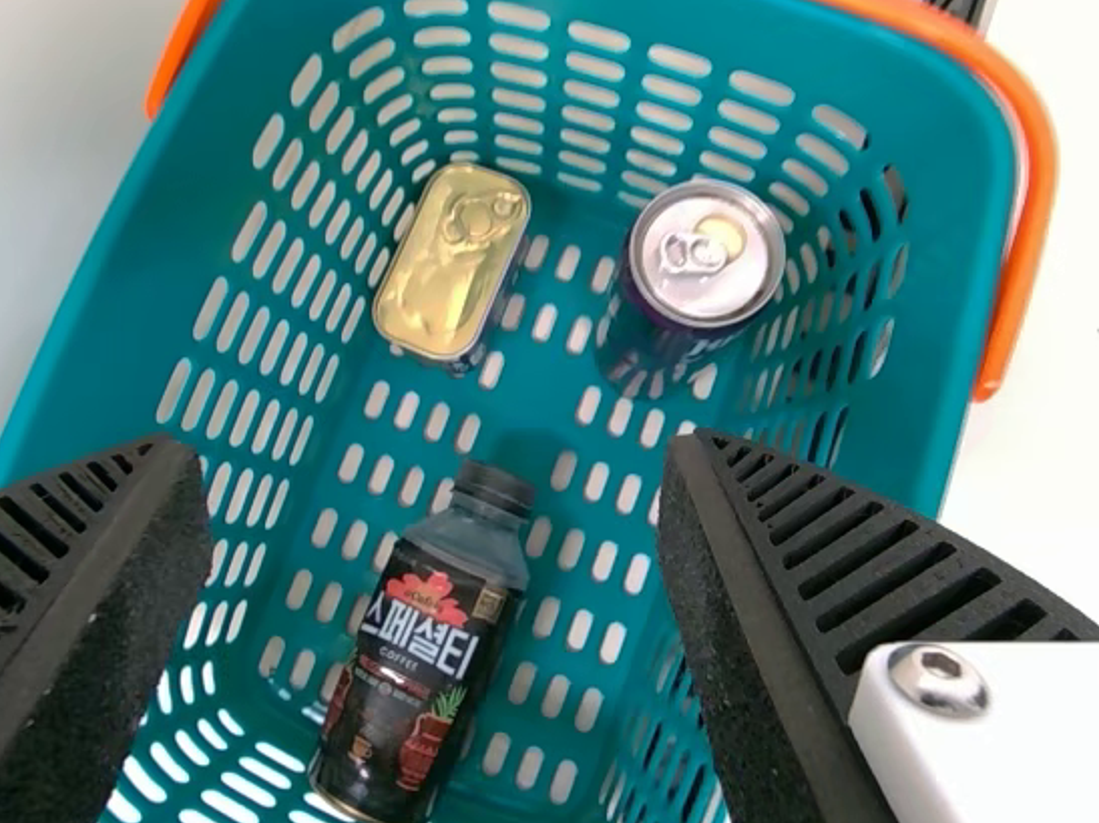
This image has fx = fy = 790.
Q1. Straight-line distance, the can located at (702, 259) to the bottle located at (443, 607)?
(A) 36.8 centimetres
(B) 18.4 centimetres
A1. B

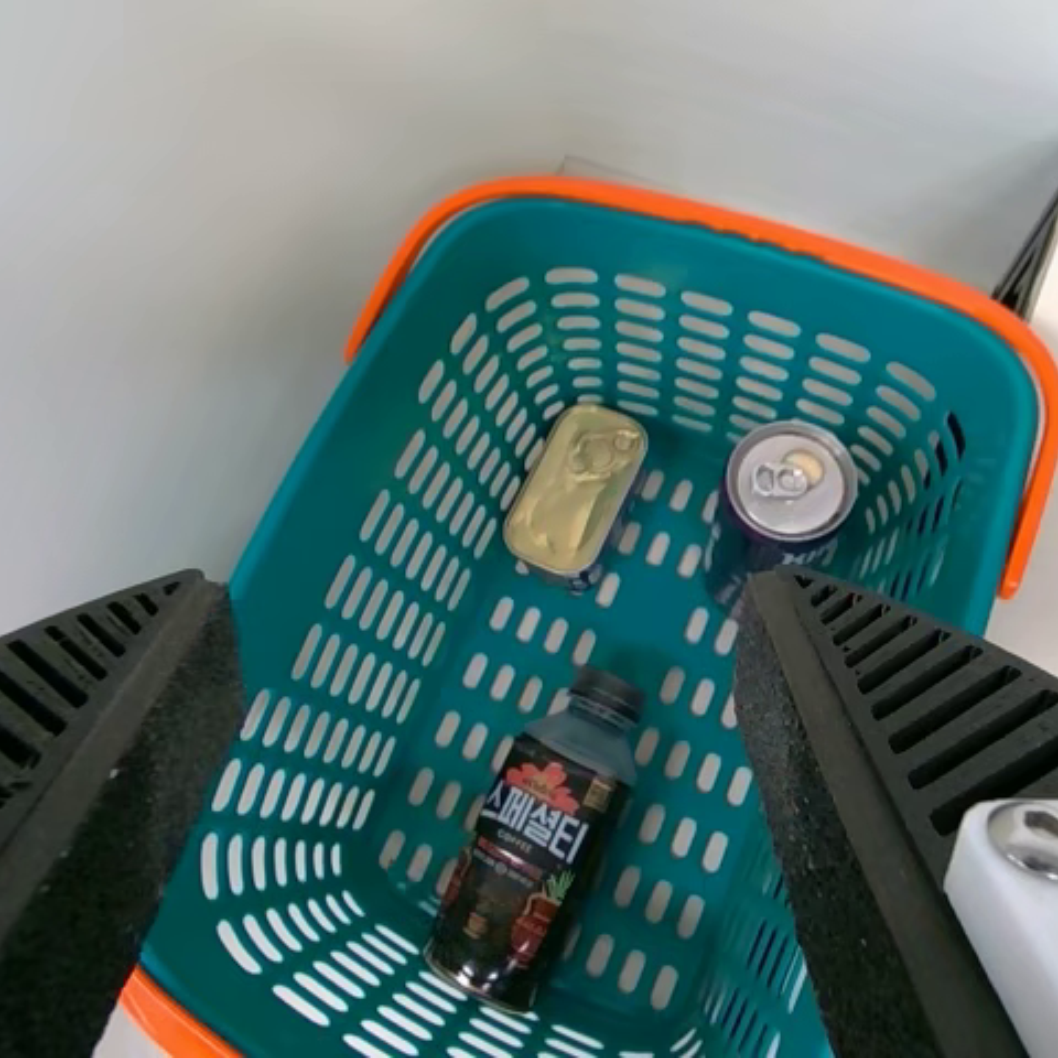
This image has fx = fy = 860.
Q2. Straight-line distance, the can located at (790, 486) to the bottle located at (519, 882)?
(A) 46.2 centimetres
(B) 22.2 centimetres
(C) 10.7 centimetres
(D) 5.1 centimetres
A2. B

